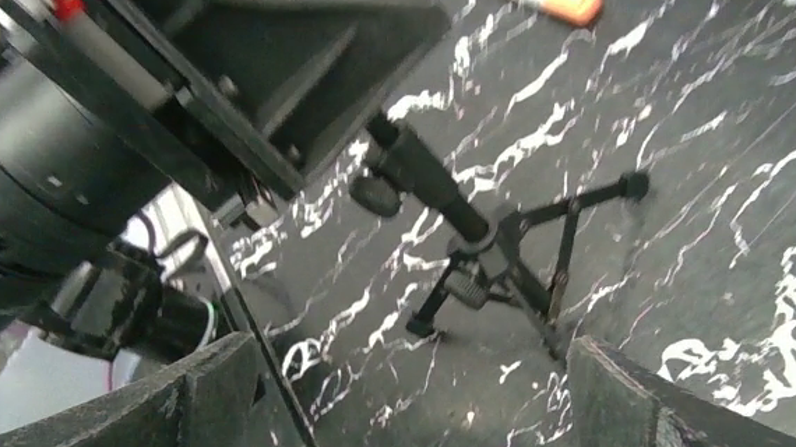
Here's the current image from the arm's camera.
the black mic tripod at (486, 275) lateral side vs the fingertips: right
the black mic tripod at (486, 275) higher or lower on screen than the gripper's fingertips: higher
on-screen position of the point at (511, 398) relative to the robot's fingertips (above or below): below
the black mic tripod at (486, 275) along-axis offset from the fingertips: 9.1 centimeters
